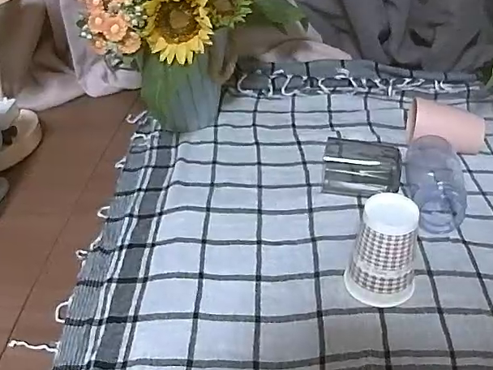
**What would you say the width of the paper cup at (381,266) is (inches)? Return JSON.**
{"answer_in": 2.2}

**Need to know how long the paper cup at (381,266) is before moving on. Use inches. Return JSON.**
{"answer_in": 4.3}

**depth check: the pink cup at (458,127) vs the checked cloth at (215,343), which is farther
Return JSON.**
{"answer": "pink cup"}

